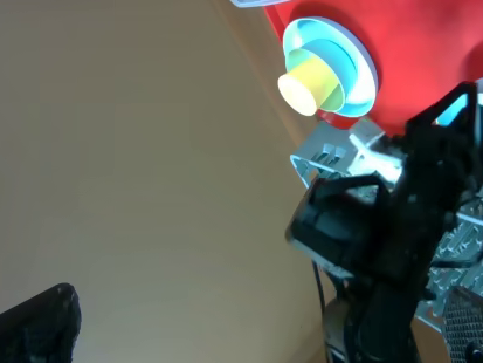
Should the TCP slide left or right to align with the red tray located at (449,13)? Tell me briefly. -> To line up with the red tray located at (449,13), the gripper must shift right.
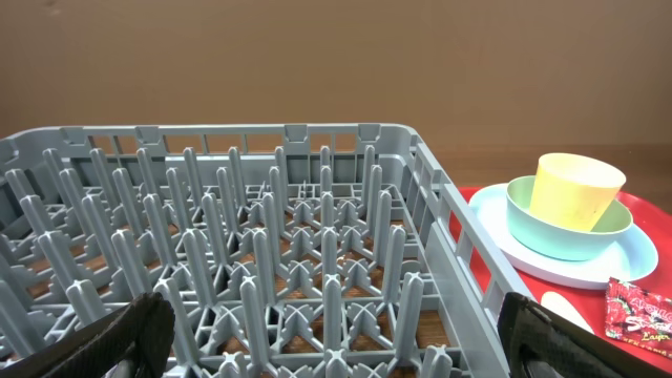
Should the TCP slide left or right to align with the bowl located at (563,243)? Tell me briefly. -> To line up with the bowl located at (563,243), the gripper must shift right.
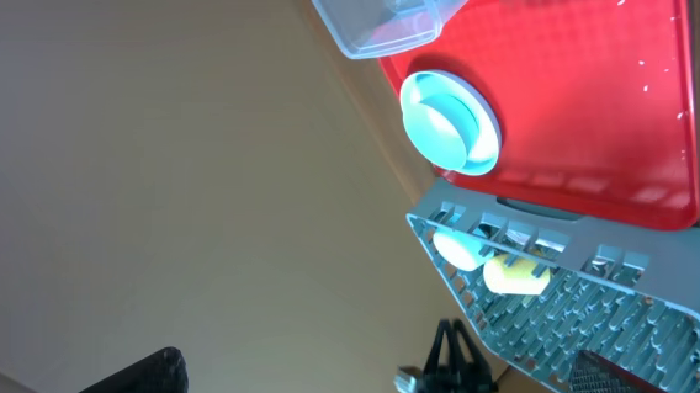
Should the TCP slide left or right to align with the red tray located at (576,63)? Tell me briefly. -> To line up with the red tray located at (576,63), the gripper must shift right.
